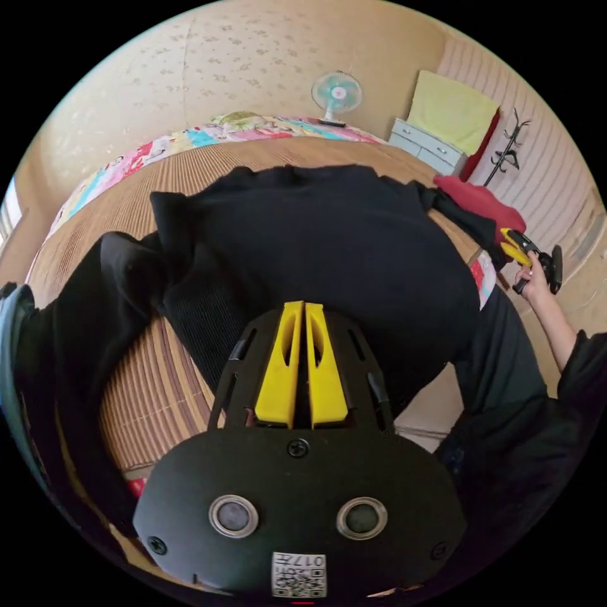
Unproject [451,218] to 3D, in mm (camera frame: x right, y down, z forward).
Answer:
(608, -385, 543)

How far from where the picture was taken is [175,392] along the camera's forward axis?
0.534 feet

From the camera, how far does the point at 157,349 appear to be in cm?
18.1

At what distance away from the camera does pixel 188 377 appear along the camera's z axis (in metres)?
0.18

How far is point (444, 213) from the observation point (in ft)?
1.80

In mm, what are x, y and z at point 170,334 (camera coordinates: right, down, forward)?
(-181, 32, 194)

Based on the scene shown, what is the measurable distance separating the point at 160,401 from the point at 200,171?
65.1cm

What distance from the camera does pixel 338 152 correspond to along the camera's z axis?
681mm

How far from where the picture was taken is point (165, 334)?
192 mm

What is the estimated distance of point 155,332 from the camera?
7.49 inches

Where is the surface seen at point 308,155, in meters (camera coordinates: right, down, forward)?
(0.008, -0.653, 0.589)

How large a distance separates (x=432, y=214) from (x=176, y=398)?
87.5 cm

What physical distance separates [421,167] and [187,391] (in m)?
1.69

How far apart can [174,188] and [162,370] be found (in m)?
0.51

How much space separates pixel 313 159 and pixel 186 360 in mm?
791

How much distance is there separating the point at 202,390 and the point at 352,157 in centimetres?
103.9

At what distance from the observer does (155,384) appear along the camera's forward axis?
0.16m

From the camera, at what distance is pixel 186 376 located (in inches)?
6.89
